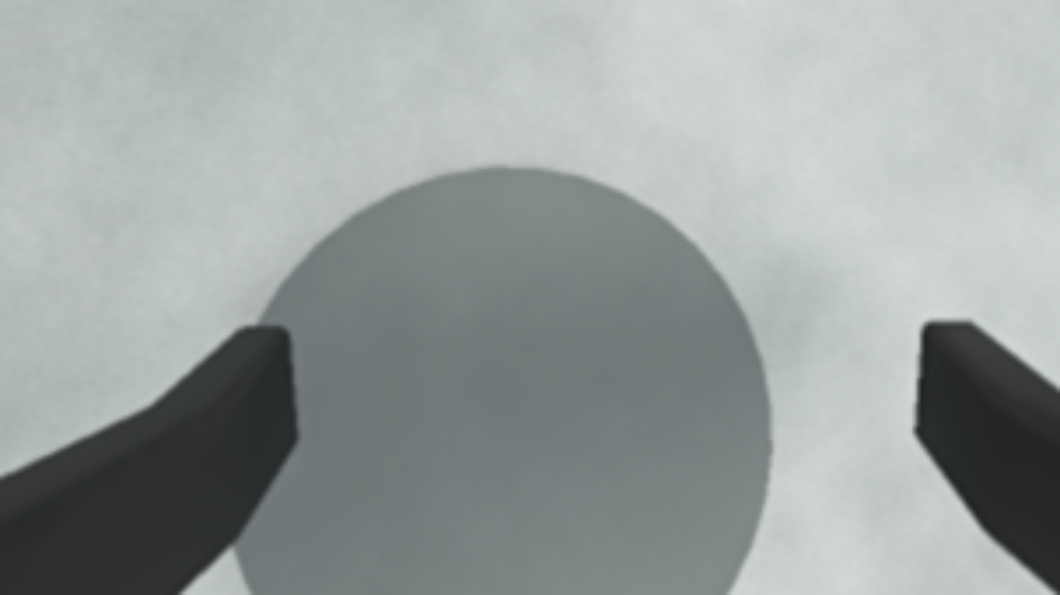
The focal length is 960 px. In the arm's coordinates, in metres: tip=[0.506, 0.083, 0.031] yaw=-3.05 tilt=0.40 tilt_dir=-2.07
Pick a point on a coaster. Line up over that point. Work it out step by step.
Coaster: at (509, 453)
Where the gripper would land: (547, 360)
Offset right in the image ≈ -0.007 m
Offset up in the image ≈ -0.015 m
Image right, in the arm's axes = (cos(yaw), sin(yaw)) = (cos(-3.05), sin(-3.05)) = (-0.996, -0.091)
Image up, in the arm's axes = (-sin(yaw), cos(yaw)) = (0.091, -0.996)
Move = offset right × image right + offset up × image up = -0.007 × (-0.996, -0.091) + (-0.015) × (0.091, -0.996) = (0.006, 0.016) m
New position = tip + move = (0.506, 0.083) + (0.006, 0.016) = (0.512, 0.099) m
Length of the move = √(0.006² + 0.016²) = 0.017 m
Already lined up (within 0.02 m)? 0.017 < 0.02, so yes
